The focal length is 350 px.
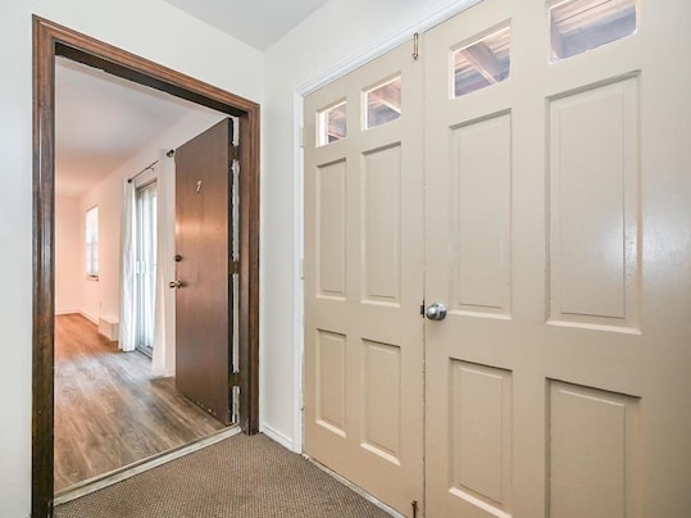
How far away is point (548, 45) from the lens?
1149 mm

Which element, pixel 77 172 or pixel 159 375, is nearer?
pixel 159 375

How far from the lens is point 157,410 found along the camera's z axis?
271 cm

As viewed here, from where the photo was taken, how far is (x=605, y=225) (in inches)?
41.3

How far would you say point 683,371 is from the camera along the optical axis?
3.05 ft

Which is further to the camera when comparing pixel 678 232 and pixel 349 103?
pixel 349 103

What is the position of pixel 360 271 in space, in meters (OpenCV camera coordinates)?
(0.08, 0.06, 1.73)

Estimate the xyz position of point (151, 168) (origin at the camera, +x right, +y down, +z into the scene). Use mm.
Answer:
(-2266, -1059, 4147)

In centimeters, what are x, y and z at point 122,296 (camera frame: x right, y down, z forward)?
(-299, 51, 476)

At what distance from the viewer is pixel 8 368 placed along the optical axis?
146 cm

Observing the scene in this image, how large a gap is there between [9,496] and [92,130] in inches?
140

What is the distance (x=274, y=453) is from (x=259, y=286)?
3.28 feet

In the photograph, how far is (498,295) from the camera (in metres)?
1.27

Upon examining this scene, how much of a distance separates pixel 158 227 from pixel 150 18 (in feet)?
7.25

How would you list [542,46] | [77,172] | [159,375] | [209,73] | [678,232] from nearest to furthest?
[678,232]
[542,46]
[209,73]
[159,375]
[77,172]

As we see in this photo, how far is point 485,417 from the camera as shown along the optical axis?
1.30 metres

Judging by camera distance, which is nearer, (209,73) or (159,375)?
(209,73)

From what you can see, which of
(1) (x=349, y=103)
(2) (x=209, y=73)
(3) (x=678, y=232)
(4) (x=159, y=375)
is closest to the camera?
(3) (x=678, y=232)

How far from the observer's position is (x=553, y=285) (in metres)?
1.15

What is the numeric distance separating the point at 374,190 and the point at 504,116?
0.62m

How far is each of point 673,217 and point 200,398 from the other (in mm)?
2942

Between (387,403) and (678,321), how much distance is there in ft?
3.60

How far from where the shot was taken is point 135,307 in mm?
4752
